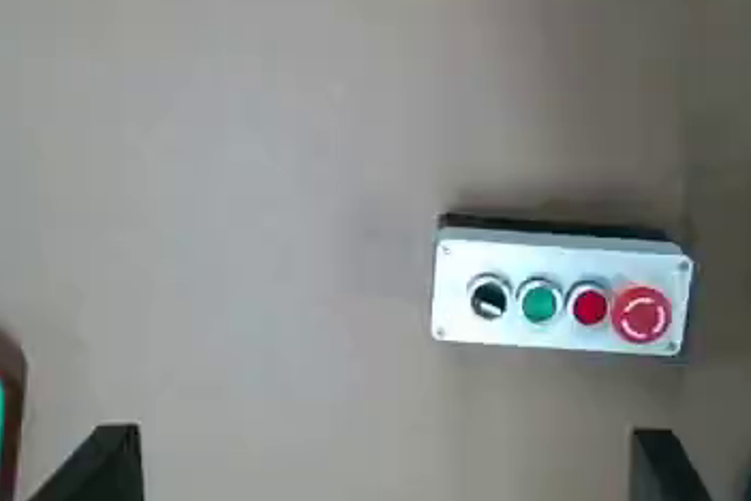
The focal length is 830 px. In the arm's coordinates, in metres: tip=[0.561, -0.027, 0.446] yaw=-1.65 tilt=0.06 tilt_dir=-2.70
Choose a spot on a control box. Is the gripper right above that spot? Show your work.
Control box: at (563, 292)
Where the gripper would land: (415, 131)
Error right in the image ≈ 0.097 m
Error up in the image ≈ -0.099 m
Image right, in the arm's axes = (cos(yaw), sin(yaw)) = (cos(-1.65), sin(-1.65)) = (-0.079, -0.997)
Image up, in the arm's axes = (-sin(yaw), cos(yaw)) = (0.997, -0.079)
Move = error right * image right + error up * image up = 0.097 * (-0.079, -0.997) + (-0.099) * (0.997, -0.079) = (-0.106, -0.089) m
Target = tip + move = (0.561, -0.027) + (-0.106, -0.089) = (0.455, -0.116) m
Length of the move = sqrt((-0.106)^2 + (-0.089)^2) = 0.138 m
Lined up (within 0.02 m)? 0.138 >= 0.02, so no
